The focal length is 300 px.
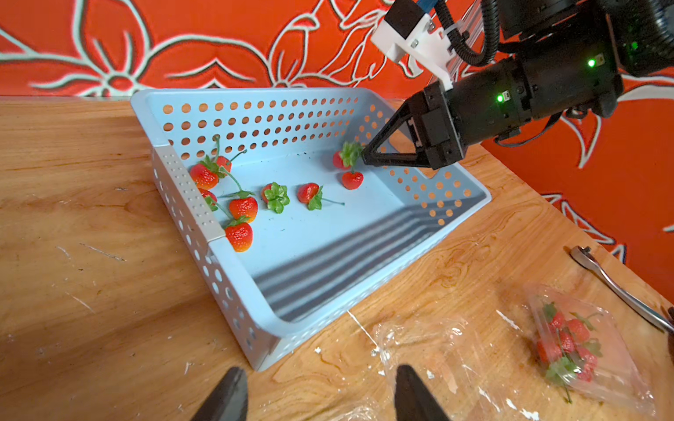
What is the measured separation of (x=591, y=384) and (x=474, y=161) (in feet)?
1.286

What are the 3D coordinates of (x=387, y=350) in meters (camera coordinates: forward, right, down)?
(0.252, 0.042, 0.111)

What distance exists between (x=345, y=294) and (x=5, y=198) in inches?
10.32

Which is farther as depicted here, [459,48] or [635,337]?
[635,337]

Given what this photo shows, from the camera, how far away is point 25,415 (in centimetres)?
14.2

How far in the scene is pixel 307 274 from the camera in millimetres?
269

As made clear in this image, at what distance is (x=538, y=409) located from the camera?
0.899 ft

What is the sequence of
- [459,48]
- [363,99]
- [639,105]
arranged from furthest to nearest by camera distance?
[639,105] > [363,99] > [459,48]

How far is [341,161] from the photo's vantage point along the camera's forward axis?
41.0 cm

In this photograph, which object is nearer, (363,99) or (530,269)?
(363,99)

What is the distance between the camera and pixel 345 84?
0.575m

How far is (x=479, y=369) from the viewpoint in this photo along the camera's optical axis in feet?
0.911

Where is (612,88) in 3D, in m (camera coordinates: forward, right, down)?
(0.226, 0.198, -0.082)

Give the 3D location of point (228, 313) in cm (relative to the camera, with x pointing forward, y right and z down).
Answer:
(20.4, -7.7, 6.9)

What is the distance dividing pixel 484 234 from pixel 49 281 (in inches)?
18.56

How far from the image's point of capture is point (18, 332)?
0.530ft

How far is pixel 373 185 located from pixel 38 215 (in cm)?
33.8

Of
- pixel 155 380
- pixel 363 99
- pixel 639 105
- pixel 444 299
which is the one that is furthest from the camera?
pixel 639 105

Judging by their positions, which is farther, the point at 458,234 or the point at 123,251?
the point at 458,234

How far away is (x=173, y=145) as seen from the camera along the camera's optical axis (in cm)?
26.0

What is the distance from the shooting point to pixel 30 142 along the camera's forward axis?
0.807 ft

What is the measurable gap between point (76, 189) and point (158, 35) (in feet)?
0.664

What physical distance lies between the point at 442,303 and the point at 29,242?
1.159 feet
